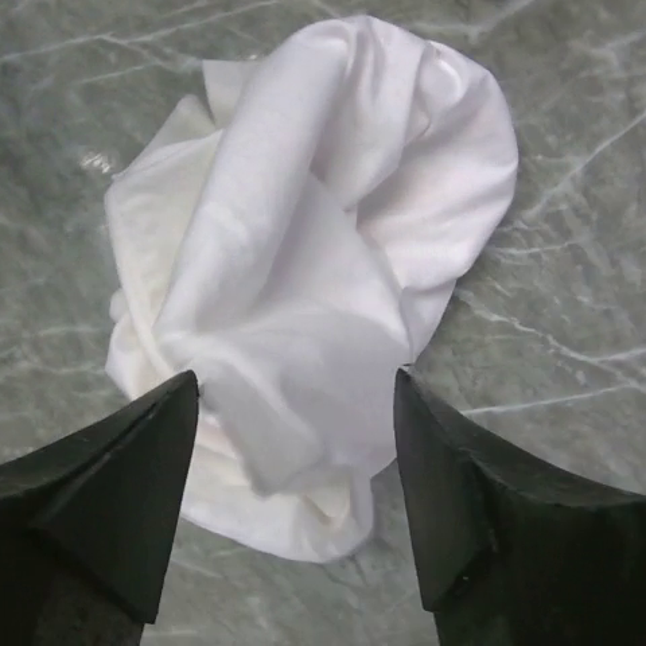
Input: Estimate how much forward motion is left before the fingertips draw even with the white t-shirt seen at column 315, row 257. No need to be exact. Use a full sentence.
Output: In the gripper's forward direction, the gap from the tips to the white t-shirt seen at column 315, row 257 measures 10 centimetres.
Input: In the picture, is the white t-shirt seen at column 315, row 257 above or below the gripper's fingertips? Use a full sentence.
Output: The white t-shirt seen at column 315, row 257 appears above the gripper's fingertips in the picture.
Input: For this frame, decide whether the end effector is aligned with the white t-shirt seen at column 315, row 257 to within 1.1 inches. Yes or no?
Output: No
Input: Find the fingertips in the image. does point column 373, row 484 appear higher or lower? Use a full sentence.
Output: Point column 373, row 484 is lower in the image.
